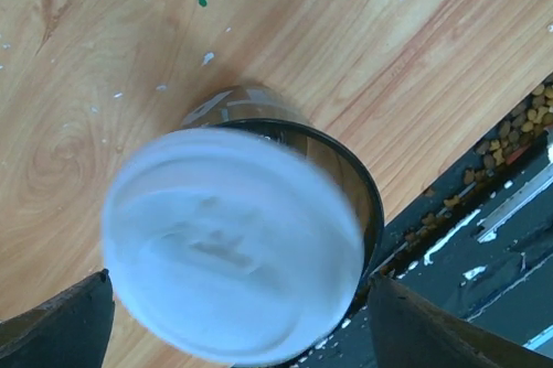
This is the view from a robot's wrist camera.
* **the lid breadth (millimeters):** 80
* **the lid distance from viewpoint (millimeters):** 123
